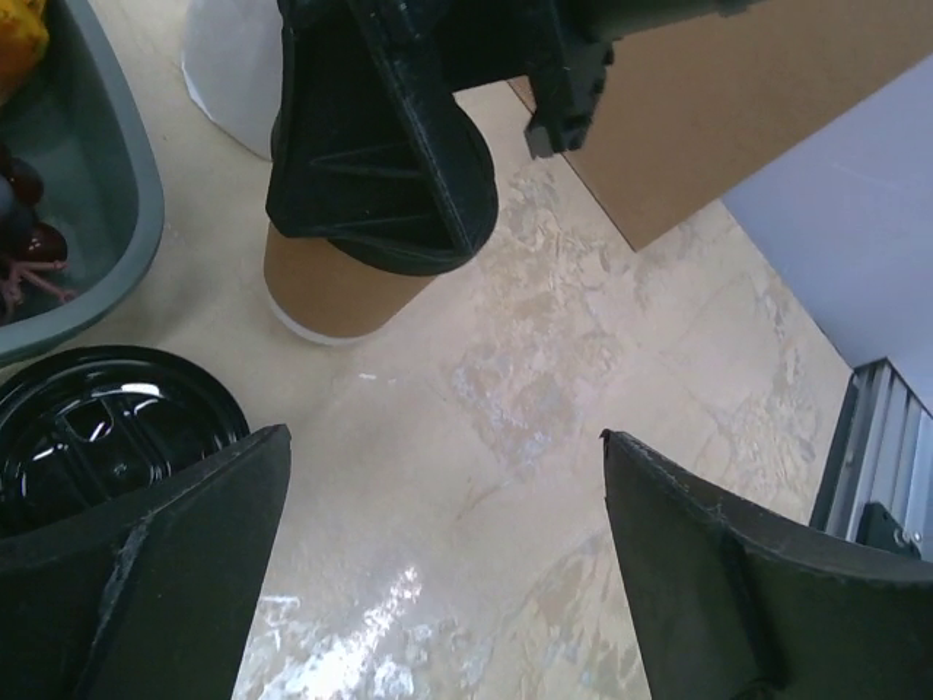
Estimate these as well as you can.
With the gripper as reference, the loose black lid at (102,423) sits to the left.
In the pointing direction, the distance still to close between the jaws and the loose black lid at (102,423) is 4.2 centimetres.
